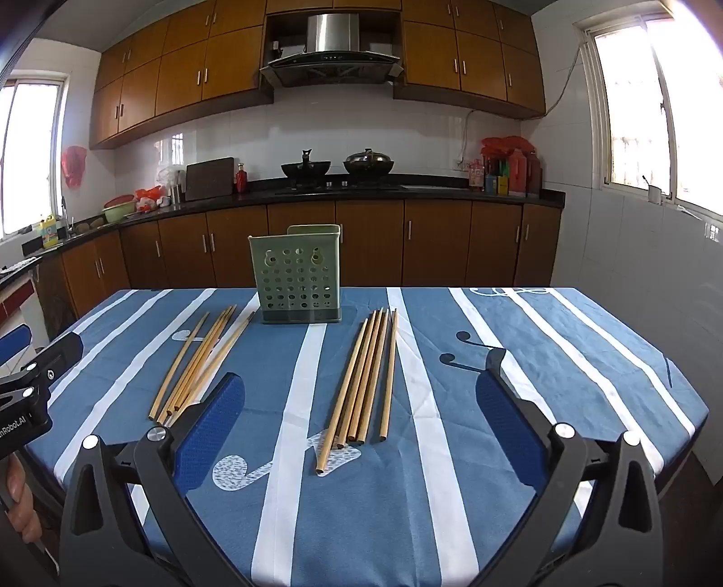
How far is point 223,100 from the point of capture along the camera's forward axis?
4.528 feet

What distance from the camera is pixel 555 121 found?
1369 mm

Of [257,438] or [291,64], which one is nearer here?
[257,438]

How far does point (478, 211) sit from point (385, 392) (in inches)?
60.24

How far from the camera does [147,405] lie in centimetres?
24.2

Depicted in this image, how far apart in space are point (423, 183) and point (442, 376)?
1.941 metres

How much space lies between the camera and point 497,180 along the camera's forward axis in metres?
1.804

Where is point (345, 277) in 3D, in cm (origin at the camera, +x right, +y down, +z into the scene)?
(-9.4, -9.6, 163.9)

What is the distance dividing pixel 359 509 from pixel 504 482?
126mm

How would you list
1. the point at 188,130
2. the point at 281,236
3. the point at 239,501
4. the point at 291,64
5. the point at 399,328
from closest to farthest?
1. the point at 239,501
2. the point at 281,236
3. the point at 399,328
4. the point at 291,64
5. the point at 188,130

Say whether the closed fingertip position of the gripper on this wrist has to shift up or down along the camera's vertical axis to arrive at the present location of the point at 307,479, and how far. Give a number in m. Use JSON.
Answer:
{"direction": "down", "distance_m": 0.120}

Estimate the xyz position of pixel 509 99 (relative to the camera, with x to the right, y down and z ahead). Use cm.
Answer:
(104.9, -137.3, 140.5)

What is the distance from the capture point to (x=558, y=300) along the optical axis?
516mm

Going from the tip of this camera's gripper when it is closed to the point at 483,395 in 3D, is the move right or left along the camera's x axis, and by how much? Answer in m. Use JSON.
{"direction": "right", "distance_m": 0.050}

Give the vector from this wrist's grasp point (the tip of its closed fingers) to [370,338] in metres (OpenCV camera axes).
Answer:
(0.012, 0.028, 0.262)

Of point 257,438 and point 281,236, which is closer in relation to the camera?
point 257,438

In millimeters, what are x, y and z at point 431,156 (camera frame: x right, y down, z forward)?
(536, -1045, 1904)

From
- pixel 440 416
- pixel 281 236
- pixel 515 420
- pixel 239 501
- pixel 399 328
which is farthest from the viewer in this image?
pixel 399 328

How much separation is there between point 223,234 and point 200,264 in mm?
260

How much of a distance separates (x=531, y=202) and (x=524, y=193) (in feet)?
0.720

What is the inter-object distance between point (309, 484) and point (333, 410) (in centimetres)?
9.1

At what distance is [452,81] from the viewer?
136.3 cm

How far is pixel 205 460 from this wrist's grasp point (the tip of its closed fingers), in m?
0.082

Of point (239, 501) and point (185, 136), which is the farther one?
point (185, 136)

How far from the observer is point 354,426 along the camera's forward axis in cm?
24.6

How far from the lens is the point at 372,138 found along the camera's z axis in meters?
1.830

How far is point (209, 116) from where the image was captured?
1.633 m
